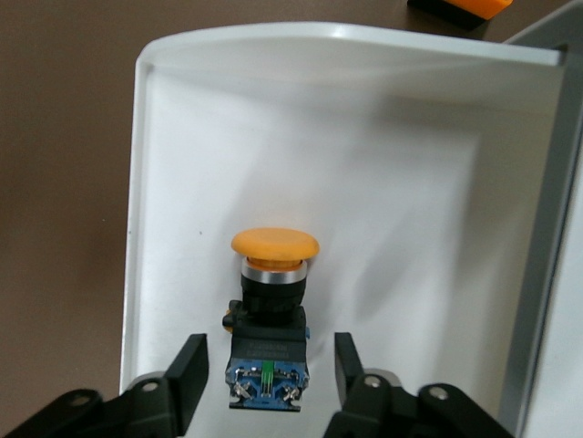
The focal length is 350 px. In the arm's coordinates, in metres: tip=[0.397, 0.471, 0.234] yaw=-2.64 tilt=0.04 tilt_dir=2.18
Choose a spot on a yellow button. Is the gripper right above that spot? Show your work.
Yellow button: at (271, 315)
Going straight down, the gripper lands at: (270, 348)
Gap right in the image ≈ 0.001 m
Gap up in the image ≈ 0.018 m
Image right, in the arm's axes = (cos(yaw), sin(yaw)) = (cos(-2.64), sin(-2.64)) = (-0.877, -0.481)
Image up, in the arm's axes = (-sin(yaw), cos(yaw)) = (0.481, -0.877)
Move = gap right × image right + gap up × image up = 0.001 × (-0.877, -0.481) + 0.018 × (0.481, -0.877) = (0.008, -0.016) m
Target = tip + move = (0.397, 0.471) + (0.008, -0.016) = (0.405, 0.455) m
Length of the move = √(0.008² + (-0.016)²) = 0.018 m
Lined up (within 0.02 m)? 0.018 < 0.02, so yes
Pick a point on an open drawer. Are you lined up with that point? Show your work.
Open drawer: at (383, 164)
Going straight down, the gripper lands at: (270, 348)
Gap right in the image ≈ 0.056 m
Gap up in the image ≈ 0.085 m
Image right, in the arm's axes = (cos(yaw), sin(yaw)) = (cos(-2.64), sin(-2.64)) = (-0.877, -0.481)
Image up, in the arm's axes = (-sin(yaw), cos(yaw)) = (0.481, -0.877)
Move = gap right × image right + gap up × image up = 0.056 × (-0.877, -0.481) + 0.085 × (0.481, -0.877) = (-0.008, -0.101) m
Target = tip + move = (0.397, 0.471) + (-0.008, -0.101) = (0.389, 0.370) m
Length of the move = √((-0.008)² + (-0.101)²) = 0.101 m
Lined up (within 0.02 m)? 0.101 ≥ 0.02, so no
